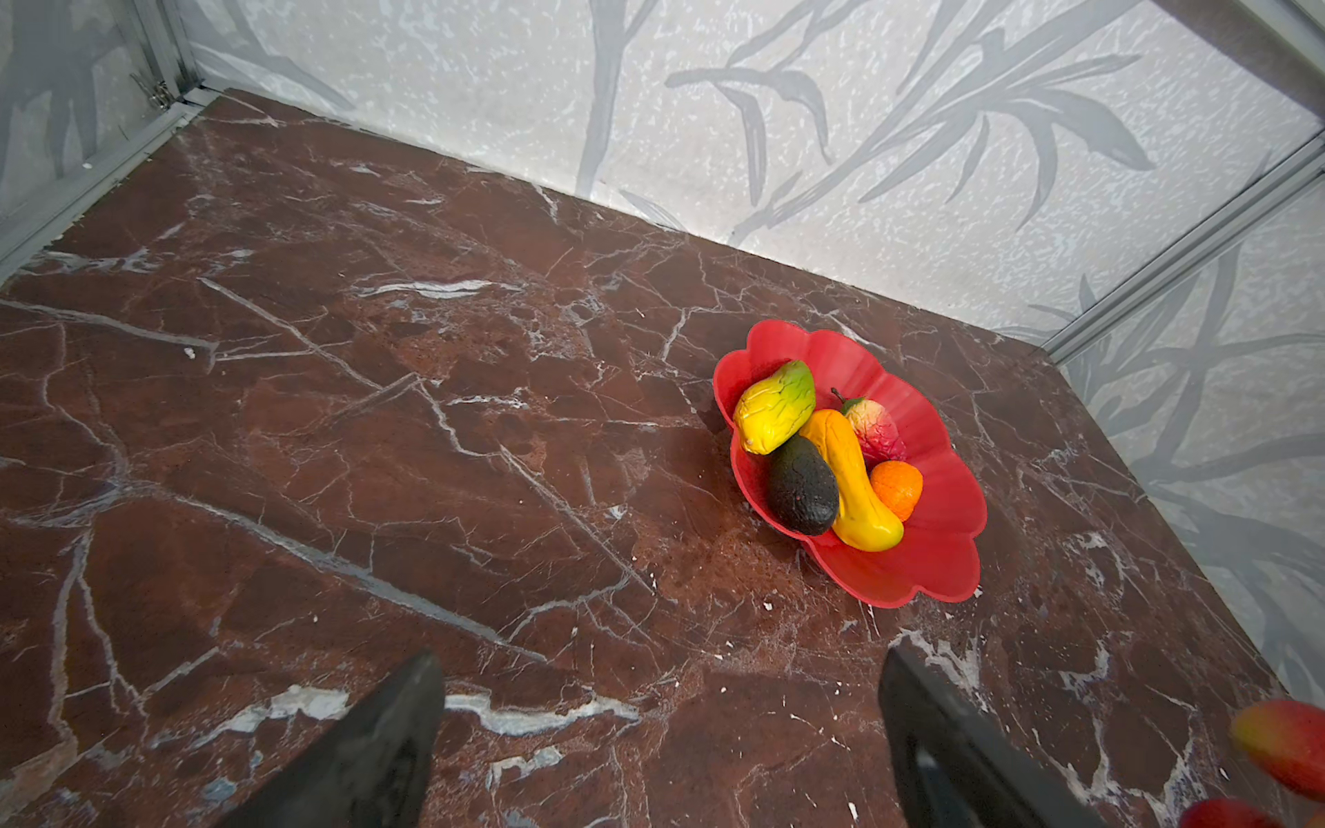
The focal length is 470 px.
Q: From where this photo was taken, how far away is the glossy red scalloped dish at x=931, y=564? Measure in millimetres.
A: 361 mm
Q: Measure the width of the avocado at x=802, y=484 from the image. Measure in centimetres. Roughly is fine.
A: 5 cm
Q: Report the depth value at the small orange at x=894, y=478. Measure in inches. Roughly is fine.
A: 15 in
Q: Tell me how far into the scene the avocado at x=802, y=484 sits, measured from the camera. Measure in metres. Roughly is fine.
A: 0.34 m
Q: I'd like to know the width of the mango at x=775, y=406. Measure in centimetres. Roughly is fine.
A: 5 cm
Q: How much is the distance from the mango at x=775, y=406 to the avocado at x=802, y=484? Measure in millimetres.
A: 62 mm
